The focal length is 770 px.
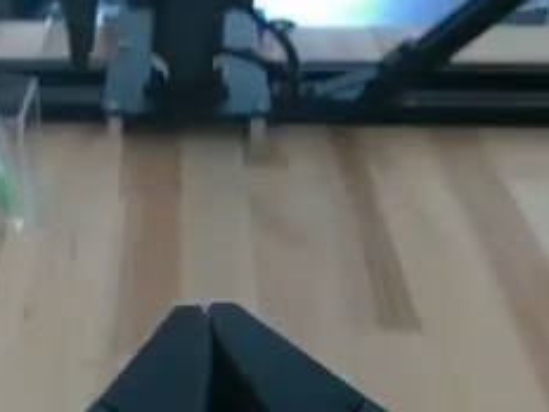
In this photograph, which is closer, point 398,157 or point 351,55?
point 398,157

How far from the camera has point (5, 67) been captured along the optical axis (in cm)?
61.9

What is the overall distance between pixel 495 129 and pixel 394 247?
178 mm

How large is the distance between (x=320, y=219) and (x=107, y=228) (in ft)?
0.450

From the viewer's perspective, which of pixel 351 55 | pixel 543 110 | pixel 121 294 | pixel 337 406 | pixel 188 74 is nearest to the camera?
pixel 337 406

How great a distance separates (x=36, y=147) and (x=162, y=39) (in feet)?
0.402

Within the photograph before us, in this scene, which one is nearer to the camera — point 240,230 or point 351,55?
point 240,230

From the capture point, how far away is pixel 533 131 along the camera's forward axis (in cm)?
61.8

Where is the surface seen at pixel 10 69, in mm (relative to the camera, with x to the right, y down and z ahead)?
(-220, -114, 615)

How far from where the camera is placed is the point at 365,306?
1.457 feet

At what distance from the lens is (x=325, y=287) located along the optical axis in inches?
17.87

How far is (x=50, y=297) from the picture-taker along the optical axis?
42.6cm

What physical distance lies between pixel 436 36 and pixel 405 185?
114 millimetres

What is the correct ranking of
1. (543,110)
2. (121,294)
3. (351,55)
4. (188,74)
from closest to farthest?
(121,294), (188,74), (543,110), (351,55)

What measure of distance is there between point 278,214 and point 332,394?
430 millimetres

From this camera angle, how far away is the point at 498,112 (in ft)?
2.022

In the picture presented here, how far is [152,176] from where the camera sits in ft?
1.744

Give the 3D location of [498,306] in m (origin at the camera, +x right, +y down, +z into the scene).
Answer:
(0.122, 0.056, 0.455)

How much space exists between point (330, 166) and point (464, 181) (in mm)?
91

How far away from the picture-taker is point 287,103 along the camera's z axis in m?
0.594

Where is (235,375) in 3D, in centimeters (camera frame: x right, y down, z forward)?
(-0.4, 1.8, 8.4)

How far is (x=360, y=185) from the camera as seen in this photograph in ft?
1.774

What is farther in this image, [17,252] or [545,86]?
[545,86]
